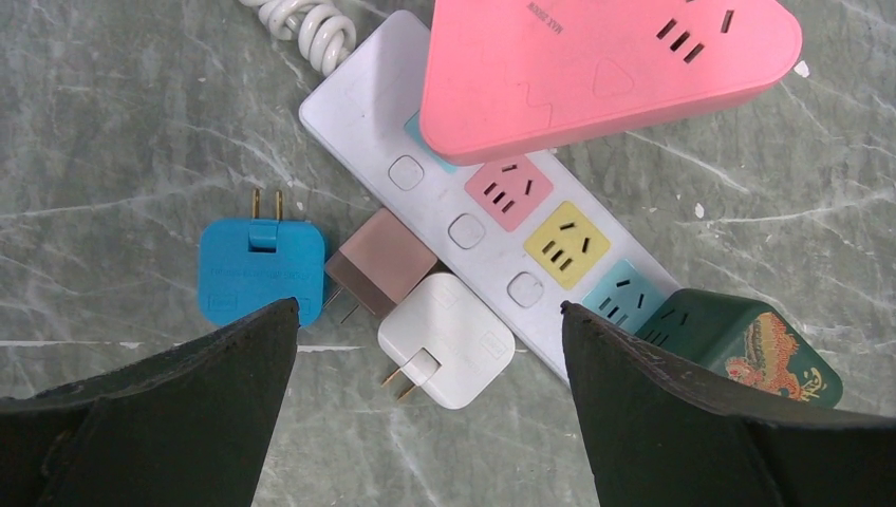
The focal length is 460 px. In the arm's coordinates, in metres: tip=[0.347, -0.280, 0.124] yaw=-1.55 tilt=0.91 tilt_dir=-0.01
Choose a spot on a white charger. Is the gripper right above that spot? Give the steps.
White charger: at (449, 343)
Going straight down, the gripper lands at: (428, 293)
Gap right in the picture ≈ 0.011 m
Gap up in the picture ≈ -0.026 m
Picture right, in the arm's axes = (cos(yaw), sin(yaw)) = (cos(-1.55), sin(-1.55)) = (0.021, -1.000)
Picture up, in the arm's axes = (-sin(yaw), cos(yaw)) = (1.000, 0.021)
Move = gap right · picture right + gap up · picture up = 0.011 · (0.021, -1.000) + (-0.026) · (1.000, 0.021) = (-0.026, -0.012) m
Target = tip + move = (0.347, -0.280) + (-0.026, -0.012) = (0.321, -0.292) m
Length of the move = √((-0.026)² + (-0.012)²) = 0.029 m
Lined up (within 0.02 m)? 0.029 ≥ 0.02, so no
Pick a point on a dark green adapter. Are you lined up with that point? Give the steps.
Dark green adapter: at (723, 332)
Going straight down, the gripper lands at: (428, 293)
Gap right in the picture ≈ 0.119 m
Gap up in the picture ≈ -0.010 m
Picture right, in the arm's axes = (cos(yaw), sin(yaw)) = (cos(-1.55), sin(-1.55)) = (0.021, -1.000)
Picture up, in the arm's axes = (-sin(yaw), cos(yaw)) = (1.000, 0.021)
Move = gap right · picture right + gap up · picture up = 0.119 · (0.021, -1.000) + (-0.010) · (1.000, 0.021) = (-0.008, -0.119) m
Target = tip + move = (0.347, -0.280) + (-0.008, -0.119) = (0.339, -0.399) m
Length of the move = √((-0.008)² + (-0.119)²) = 0.119 m
Lined up (within 0.02 m)? 0.119 ≥ 0.02, so no
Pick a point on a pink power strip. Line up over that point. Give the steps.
Pink power strip: at (555, 73)
Going straight down, the gripper lands at: (428, 293)
Gap right in the picture ≈ 0.045 m
Gap up in the picture ≈ 0.086 m
Picture right, in the arm's axes = (cos(yaw), sin(yaw)) = (cos(-1.55), sin(-1.55)) = (0.021, -1.000)
Picture up, in the arm's axes = (-sin(yaw), cos(yaw)) = (1.000, 0.021)
Move = gap right · picture right + gap up · picture up = 0.045 · (0.021, -1.000) + 0.086 · (1.000, 0.021) = (0.087, -0.043) m
Target = tip + move = (0.347, -0.280) + (0.087, -0.043) = (0.434, -0.323) m
Length of the move = √(0.087² + (-0.043)²) = 0.097 m
Lined up before moving (within 0.02 m)? 0.097 ≥ 0.02, so no
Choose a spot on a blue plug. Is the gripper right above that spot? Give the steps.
Blue plug: at (262, 254)
Going straight down, the gripper lands at: (428, 293)
Gap right in the picture ≈ -0.087 m
Gap up in the picture ≈ 0.020 m
Picture right, in the arm's axes = (cos(yaw), sin(yaw)) = (cos(-1.55), sin(-1.55)) = (0.021, -1.000)
Picture up, in the arm's axes = (-sin(yaw), cos(yaw)) = (1.000, 0.021)
Move = gap right · picture right + gap up · picture up = -0.087 · (0.021, -1.000) + 0.020 · (1.000, 0.021) = (0.018, 0.087) m
Target = tip + move = (0.347, -0.280) + (0.018, 0.087) = (0.365, -0.193) m
Length of the move = √(0.018² + 0.087²) = 0.089 m
Lined up (within 0.02 m)? 0.089 ≥ 0.02, so no
